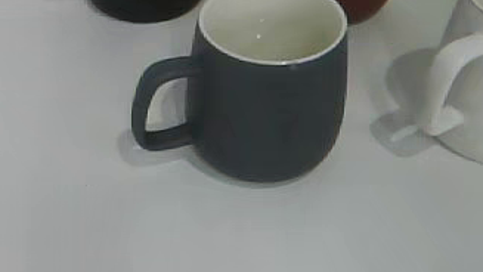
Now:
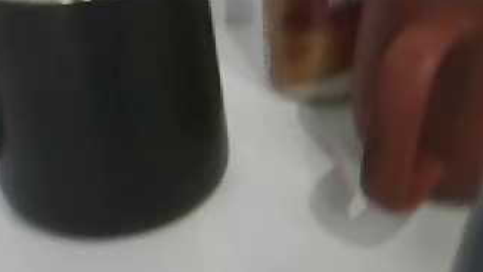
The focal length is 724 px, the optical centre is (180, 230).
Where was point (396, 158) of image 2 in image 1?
out of view
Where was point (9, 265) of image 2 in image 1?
[92, 31]
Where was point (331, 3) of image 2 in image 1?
out of view
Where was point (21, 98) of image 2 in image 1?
out of view
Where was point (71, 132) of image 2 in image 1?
out of view
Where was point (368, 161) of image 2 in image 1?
out of view
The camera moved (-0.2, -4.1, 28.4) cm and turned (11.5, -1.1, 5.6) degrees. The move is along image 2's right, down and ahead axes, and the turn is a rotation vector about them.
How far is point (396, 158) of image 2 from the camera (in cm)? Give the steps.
Match in image 1: out of view, so can't triangulate
Depth by eye ≈ 21.5 cm
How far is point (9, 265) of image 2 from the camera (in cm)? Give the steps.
Match in image 1: (92, 31)
Lens distortion: small
Corrected for the turn = (92, 31) rotated by (-11.5, 1.1, -5.6) degrees = (97, 190)
Disparity in x = 97 - 9 = 88 px
Pixels from centre = 97 - 180 = -83 px
Depth = (focal length · move right - pixels from centre · move ahead) / disparity = (724 · (-0.2) - (-83) · 28.4) / 88 = (-144.8 - (-2357.2)) / 88 = 2212.4 / 88 = 25.1 cm
